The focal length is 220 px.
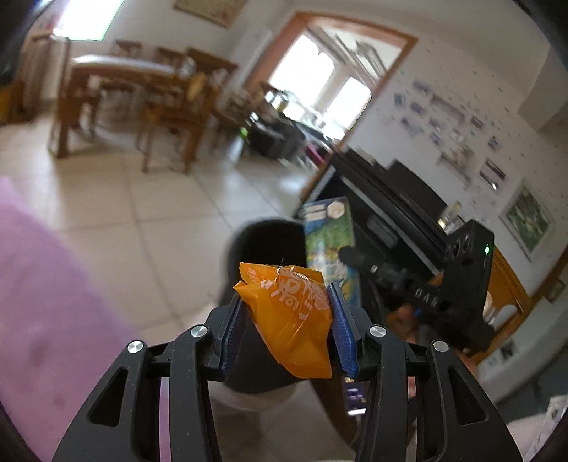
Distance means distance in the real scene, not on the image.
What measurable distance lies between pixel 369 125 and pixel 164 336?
242.4 centimetres

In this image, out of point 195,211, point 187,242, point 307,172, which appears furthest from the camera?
point 307,172

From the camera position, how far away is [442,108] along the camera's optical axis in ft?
4.90

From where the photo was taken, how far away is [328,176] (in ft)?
6.44

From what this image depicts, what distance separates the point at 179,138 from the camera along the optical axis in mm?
2006

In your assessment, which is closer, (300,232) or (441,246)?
(300,232)

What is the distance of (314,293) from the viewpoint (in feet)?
0.34

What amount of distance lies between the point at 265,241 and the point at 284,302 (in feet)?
0.95

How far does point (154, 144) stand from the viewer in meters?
1.78

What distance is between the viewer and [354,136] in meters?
2.08

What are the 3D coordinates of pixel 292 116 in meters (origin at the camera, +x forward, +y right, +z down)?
(3.190, 0.110, -1.970)

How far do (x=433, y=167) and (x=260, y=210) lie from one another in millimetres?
1703

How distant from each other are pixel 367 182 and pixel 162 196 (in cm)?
151.9

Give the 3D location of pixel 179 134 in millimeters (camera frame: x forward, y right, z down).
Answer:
(2023, -1163, -1134)

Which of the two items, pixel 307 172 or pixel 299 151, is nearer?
pixel 299 151

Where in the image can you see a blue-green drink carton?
(330, 242)

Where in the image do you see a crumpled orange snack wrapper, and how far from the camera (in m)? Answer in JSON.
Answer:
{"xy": [295, 320], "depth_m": 0.095}

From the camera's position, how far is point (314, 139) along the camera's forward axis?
10.207 feet

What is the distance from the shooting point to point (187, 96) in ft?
4.13

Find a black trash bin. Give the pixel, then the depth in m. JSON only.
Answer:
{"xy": [270, 242], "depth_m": 0.395}
